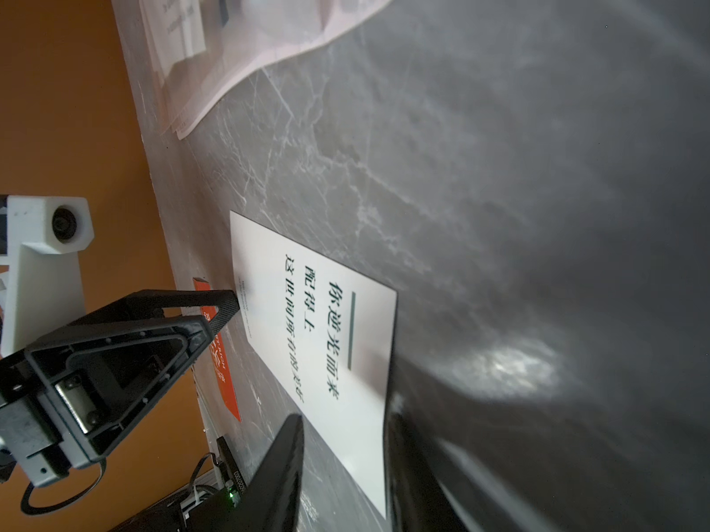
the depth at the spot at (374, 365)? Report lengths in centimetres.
10.4
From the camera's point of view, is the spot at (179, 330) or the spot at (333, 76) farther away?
spot at (179, 330)
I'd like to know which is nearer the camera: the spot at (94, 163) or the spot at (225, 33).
spot at (225, 33)
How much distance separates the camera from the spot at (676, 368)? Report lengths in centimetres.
4.6
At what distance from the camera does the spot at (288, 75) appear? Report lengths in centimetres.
10.5
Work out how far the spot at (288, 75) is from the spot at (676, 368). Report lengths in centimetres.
12.1
